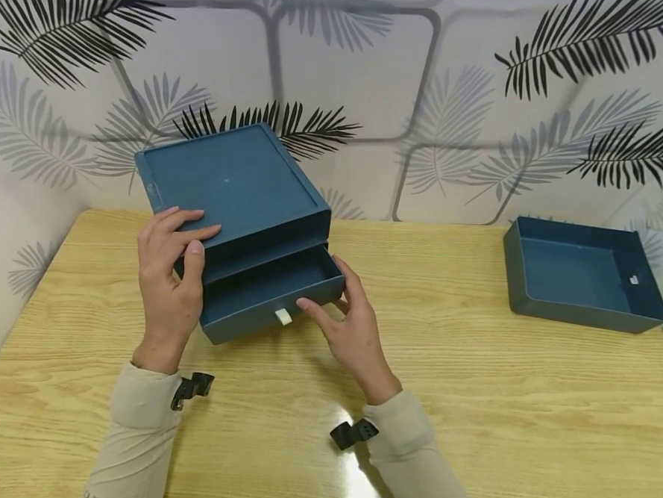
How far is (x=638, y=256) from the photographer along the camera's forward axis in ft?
2.09

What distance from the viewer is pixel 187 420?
0.51 m

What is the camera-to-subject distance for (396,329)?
59.4 cm

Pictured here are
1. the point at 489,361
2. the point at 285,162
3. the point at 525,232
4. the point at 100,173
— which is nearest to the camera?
the point at 285,162

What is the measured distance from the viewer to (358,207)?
27.96 inches

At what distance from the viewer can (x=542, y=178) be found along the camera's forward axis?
63.4 centimetres

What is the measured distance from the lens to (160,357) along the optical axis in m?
0.39

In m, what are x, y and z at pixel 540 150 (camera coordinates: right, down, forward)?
(0.313, -0.164, 0.581)

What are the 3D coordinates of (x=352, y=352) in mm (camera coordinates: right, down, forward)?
(24, 133, 448)

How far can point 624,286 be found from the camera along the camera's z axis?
65.0cm

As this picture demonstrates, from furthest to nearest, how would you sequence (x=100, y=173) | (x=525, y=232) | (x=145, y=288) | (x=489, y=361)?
(x=525, y=232), (x=100, y=173), (x=489, y=361), (x=145, y=288)

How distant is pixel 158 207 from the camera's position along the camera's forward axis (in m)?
0.44

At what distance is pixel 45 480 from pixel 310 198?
491mm

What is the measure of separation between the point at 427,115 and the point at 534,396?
0.46 meters

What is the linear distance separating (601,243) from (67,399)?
902mm

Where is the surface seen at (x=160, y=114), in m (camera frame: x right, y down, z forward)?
(-0.245, -0.212, 0.547)

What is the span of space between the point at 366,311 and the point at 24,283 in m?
0.54

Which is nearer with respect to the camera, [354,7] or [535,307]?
[354,7]

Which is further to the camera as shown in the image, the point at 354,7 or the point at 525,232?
the point at 525,232

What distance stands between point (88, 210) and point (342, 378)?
57.3 centimetres

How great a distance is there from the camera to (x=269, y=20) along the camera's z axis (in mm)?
437

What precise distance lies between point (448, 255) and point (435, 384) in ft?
0.83

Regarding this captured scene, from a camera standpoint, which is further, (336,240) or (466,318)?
(336,240)
